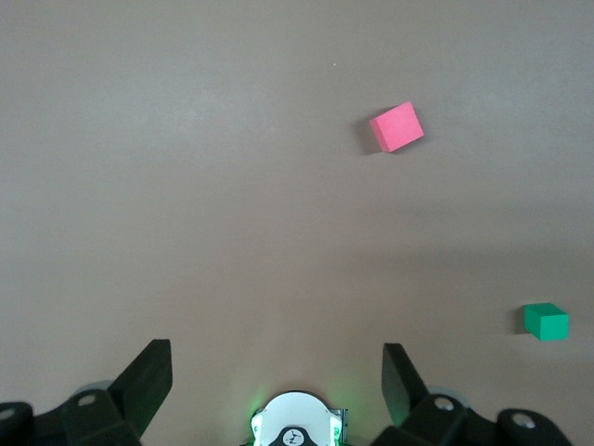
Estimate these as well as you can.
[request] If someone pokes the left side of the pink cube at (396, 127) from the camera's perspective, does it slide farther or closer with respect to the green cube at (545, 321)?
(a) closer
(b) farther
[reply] a
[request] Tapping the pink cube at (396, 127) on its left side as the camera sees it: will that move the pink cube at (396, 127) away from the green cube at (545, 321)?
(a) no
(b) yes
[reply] a
